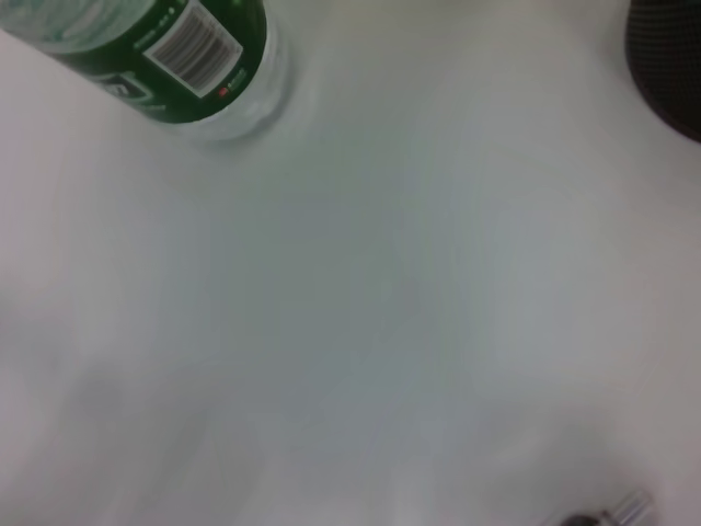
Operator: What is the depth value of the surface at 181,399 in centimeters?
Robot: 24.1 cm
Operator: distance camera the surface at 625,164
[centimeters]
Robot: 21.1 cm
Operator: Find the distance between the surface at 342,285 and the camera. [centimeters]
Robot: 23.1 cm
Operator: Which one's further back, the surface at 174,408 or the surface at 656,412?
Robot: the surface at 174,408
Operator: How far into the scene is the surface at 400,426, counting from the camera in centimeters?
Robot: 21.7 cm
Operator: What is the true 3D distance from the surface at 342,285 to the surface at 400,426 in centimeters?
Robot: 5.2 cm
Operator: What distance is the surface at 555,478 from the camera at in centimeters?
Robot: 20.2 cm
